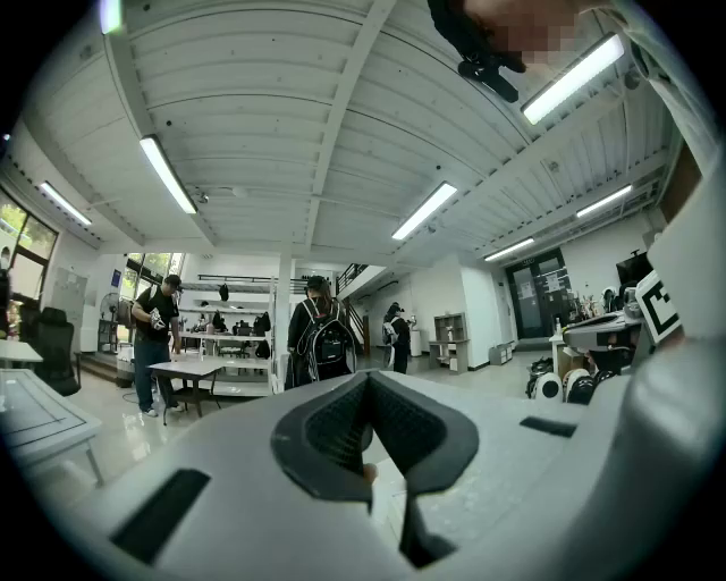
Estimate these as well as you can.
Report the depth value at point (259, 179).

168 cm

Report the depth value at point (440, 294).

406 cm

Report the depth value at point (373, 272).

456 cm

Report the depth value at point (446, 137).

131 cm

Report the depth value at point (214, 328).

206 cm

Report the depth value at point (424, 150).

149 cm

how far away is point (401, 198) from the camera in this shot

223 cm

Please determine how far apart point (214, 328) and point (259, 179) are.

217 cm

